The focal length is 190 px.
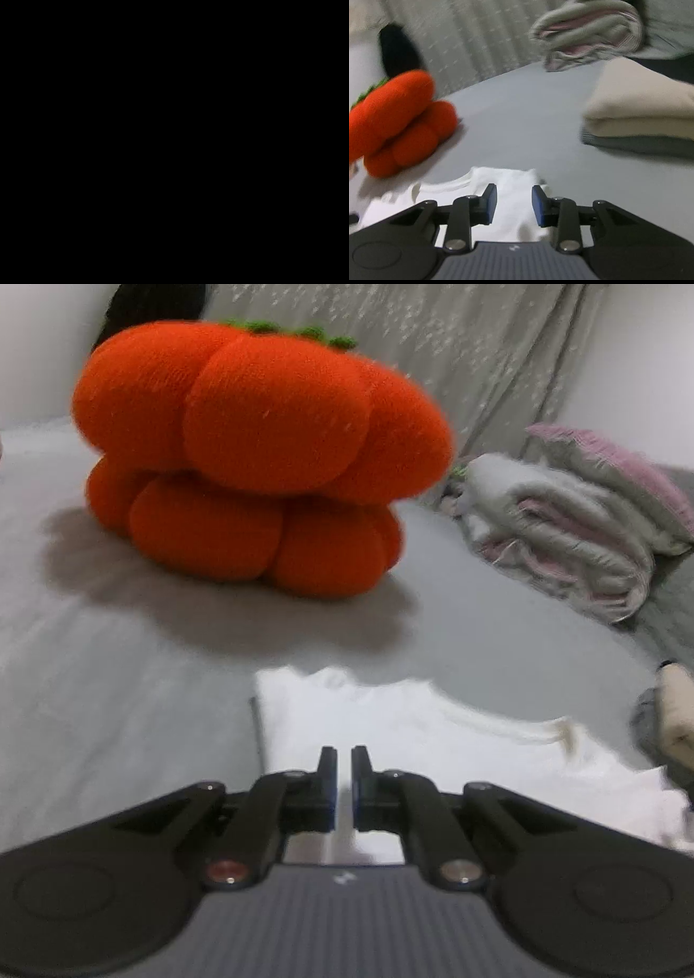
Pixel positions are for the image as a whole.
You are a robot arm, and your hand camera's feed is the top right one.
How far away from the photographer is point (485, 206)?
9.5 centimetres

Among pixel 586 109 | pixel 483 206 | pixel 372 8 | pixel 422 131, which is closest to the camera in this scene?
pixel 483 206

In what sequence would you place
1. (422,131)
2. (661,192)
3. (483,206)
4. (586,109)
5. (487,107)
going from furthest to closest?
(487,107)
(422,131)
(586,109)
(661,192)
(483,206)

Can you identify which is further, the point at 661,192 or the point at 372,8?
the point at 372,8

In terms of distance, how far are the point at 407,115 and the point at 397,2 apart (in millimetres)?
2734

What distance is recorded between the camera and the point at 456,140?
48.9cm

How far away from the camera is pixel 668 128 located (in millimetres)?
170

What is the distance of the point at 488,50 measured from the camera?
2095 millimetres

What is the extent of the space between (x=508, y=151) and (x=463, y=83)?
88.07 inches

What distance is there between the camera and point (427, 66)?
2271 millimetres

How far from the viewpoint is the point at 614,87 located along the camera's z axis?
218 millimetres

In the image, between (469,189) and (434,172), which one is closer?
(469,189)

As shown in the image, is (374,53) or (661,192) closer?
(661,192)

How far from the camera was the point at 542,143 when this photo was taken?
329 millimetres

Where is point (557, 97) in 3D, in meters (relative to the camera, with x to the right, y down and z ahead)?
(0.094, -0.110, 0.495)

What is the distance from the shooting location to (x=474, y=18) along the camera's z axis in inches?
75.84

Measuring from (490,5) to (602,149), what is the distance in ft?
7.46

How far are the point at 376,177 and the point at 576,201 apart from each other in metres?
0.58

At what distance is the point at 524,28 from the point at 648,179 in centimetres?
223.3

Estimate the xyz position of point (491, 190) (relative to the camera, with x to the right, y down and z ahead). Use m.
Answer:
(-0.018, 0.030, 0.115)

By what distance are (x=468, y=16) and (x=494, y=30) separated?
0.38m

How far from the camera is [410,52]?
204.2 centimetres

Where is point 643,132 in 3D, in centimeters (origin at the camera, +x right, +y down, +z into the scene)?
(14.2, -0.9, 19.8)
